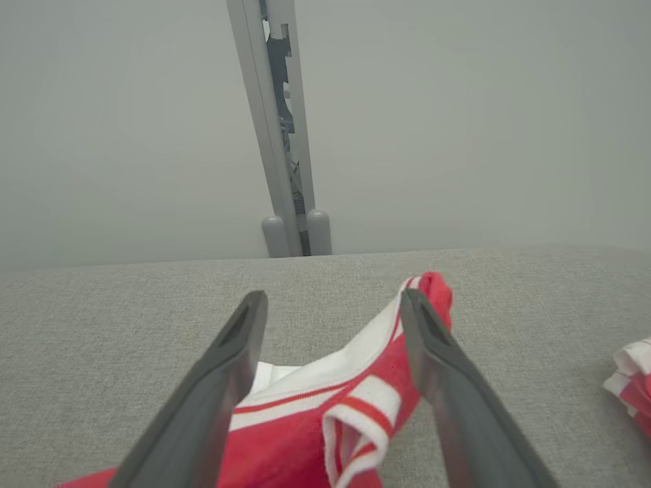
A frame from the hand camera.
Operator: Where in the image do you see a grey post, and how far from the camera (in centimetres)? (Use 'N/A' if it's out of view.)
Robot: (276, 135), 49.7 centimetres
